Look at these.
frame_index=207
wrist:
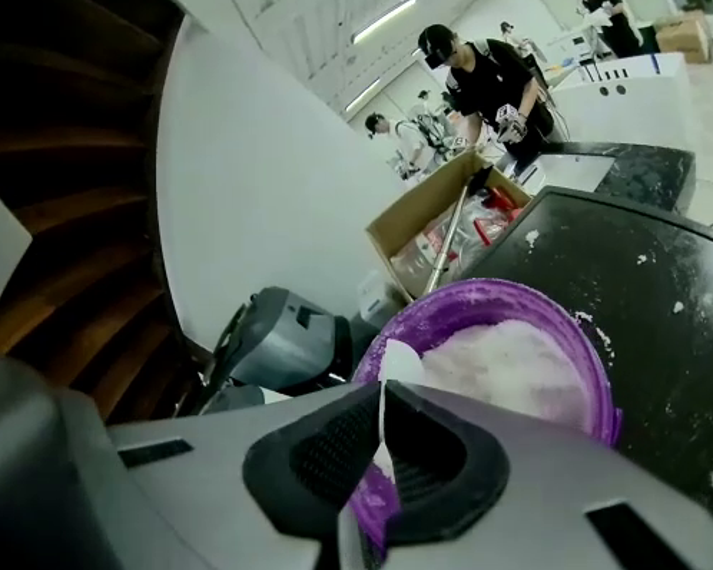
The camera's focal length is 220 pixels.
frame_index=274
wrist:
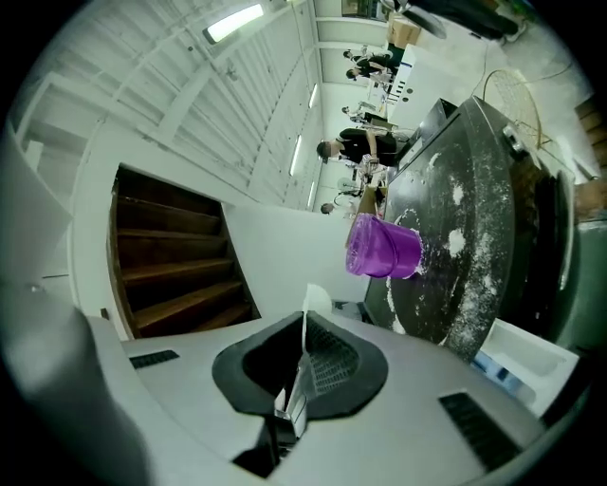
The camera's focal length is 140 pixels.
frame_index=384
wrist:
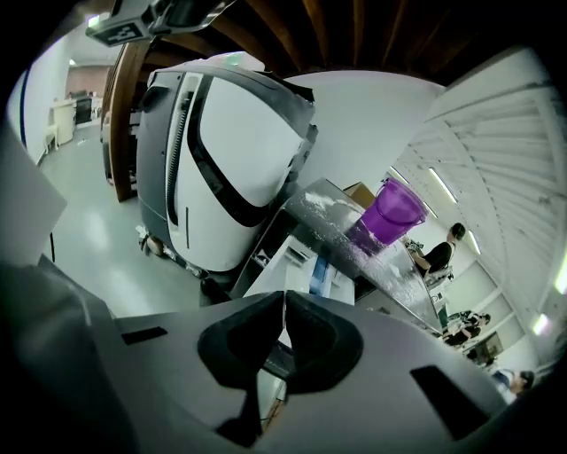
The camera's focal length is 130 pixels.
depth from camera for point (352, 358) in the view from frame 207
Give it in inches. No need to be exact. From the lens, point (352, 358) in the view from frame 207 is about 42 inches away.
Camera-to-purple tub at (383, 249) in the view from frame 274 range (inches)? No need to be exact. The purple tub at (383, 249) in the view from frame 274 is at a depth of 12 inches.
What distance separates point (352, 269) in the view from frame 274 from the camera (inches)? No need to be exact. In camera coordinates, point (352, 269) in the view from frame 274 has a depth of 14 inches.
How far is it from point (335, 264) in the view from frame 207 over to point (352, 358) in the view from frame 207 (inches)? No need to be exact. Point (352, 358) in the view from frame 207 lies at a distance from point (335, 264) in the view from frame 207 of about 24 inches.
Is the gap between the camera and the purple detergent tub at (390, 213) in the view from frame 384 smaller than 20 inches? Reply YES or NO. YES
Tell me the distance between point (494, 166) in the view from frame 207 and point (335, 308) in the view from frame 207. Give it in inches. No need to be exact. Point (494, 166) in the view from frame 207 and point (335, 308) in the view from frame 207 sit about 48 inches from each other.
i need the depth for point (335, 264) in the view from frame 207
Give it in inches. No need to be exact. Relative to the camera, point (335, 264) in the view from frame 207 sits at a depth of 54 inches.
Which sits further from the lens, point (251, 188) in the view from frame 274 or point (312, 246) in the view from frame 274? Comparing how far point (312, 246) in the view from frame 274 and point (251, 188) in the view from frame 274 are from the camera, the farther is point (251, 188) in the view from frame 274.
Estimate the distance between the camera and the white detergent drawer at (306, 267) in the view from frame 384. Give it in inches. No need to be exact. Along the camera's viewing axis, the white detergent drawer at (306, 267) in the view from frame 384 is 10 inches out.
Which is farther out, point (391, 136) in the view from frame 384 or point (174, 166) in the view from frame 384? Measured from the camera, the farther of point (391, 136) in the view from frame 384 and point (174, 166) in the view from frame 384 is point (391, 136) in the view from frame 384.
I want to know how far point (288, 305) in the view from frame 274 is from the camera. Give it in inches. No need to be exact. The camera sees point (288, 305) in the view from frame 274 at a depth of 64 inches.
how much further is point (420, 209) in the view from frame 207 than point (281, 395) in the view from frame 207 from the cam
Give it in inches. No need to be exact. Along the optical axis, point (420, 209) in the view from frame 207 is offset behind point (281, 395) in the view from frame 207 by 9 inches.
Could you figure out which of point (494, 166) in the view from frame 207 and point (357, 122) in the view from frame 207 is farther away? Of point (494, 166) in the view from frame 207 and point (357, 122) in the view from frame 207, the one sitting further away is point (357, 122) in the view from frame 207.
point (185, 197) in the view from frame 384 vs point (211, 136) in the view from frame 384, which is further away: Checking point (185, 197) in the view from frame 384 against point (211, 136) in the view from frame 384, the farther from the camera turns out to be point (185, 197) in the view from frame 384.
